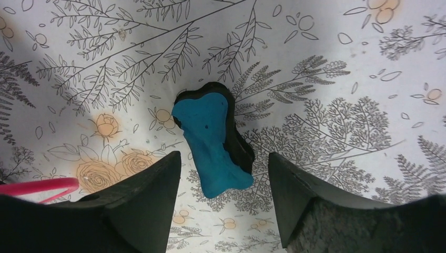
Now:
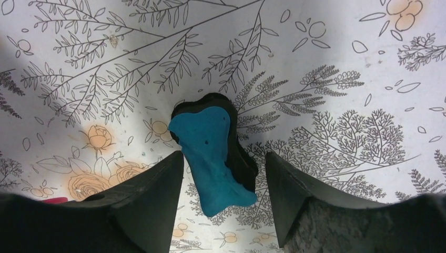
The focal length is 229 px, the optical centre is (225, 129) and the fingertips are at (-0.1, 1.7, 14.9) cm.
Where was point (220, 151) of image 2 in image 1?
[219, 134]
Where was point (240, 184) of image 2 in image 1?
[237, 166]
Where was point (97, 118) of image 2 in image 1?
[105, 107]
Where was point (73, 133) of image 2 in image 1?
[83, 122]
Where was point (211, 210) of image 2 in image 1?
[210, 192]
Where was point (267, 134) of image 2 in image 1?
[263, 121]
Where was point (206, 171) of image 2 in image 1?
[206, 154]
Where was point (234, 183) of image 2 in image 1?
[232, 166]
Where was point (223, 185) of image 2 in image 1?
[222, 168]
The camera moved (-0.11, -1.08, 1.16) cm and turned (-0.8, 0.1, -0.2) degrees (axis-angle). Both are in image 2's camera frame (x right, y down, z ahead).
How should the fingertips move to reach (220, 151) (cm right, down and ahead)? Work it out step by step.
Same point in image 1: (219, 134)
Lens distortion: small
Without the rotation = (219, 134) rotated by (0.8, -0.1, 0.2) degrees = (219, 131)
Parallax in y = 131 - 151 = -20 px
Pixels from centre = 131 - 129 = 2 px
Depth = (focal length · move down - pixels from centre · move ahead) / parallax = (229 · (-1.08) - 2 · 1.16) / (-20) = (-247.32 - 2.32) / (-20) = -249.64 / (-20) = 12.5 cm
Right of the camera = (x - centre x) · depth / focal length = (220 - 225) · 12.5 / 229 = -0.3 cm
Down from the camera = (y - centre y) · depth / focal length = (151 - 129) · 12.5 / 229 = 1.2 cm
Offset = (right, down, depth) - fingertips = (-0.3, 1.2, 12.5) - (-0.1, 1.7, 14.9) = (-0.2, -0.5, -2.4) cm
Would closing now pinch that exact spot? no
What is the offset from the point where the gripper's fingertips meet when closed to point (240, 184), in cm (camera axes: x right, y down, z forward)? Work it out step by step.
Same point in image 1: (237, 166)
Lens distortion: small
Without the rotation = (237, 166) rotated by (0.8, -0.1, 0.2) degrees = (236, 163)
Parallax in y = 163 - 184 = -21 px
Pixels from centre = 163 - 129 = 34 px
Depth = (focal length · move down - pixels from centre · move ahead) / parallax = (229 · (-1.08) - 34 · 1.16) / (-21) = (-247.32 - 39.44) / (-21) = -286.76 / (-21) = 13.7 cm
Right of the camera = (x - centre x) · depth / focal length = (240 - 225) · 13.7 / 229 = 0.9 cm
Down from the camera = (y - centre y) · depth / focal length = (184 - 129) · 13.7 / 229 = 3.3 cm
Offset = (right, down, depth) - fingertips = (0.9, 3.3, 13.7) - (-0.1, 1.7, 14.9) = (1.0, 1.6, -1.2) cm
Would closing now pinch that exact spot? yes
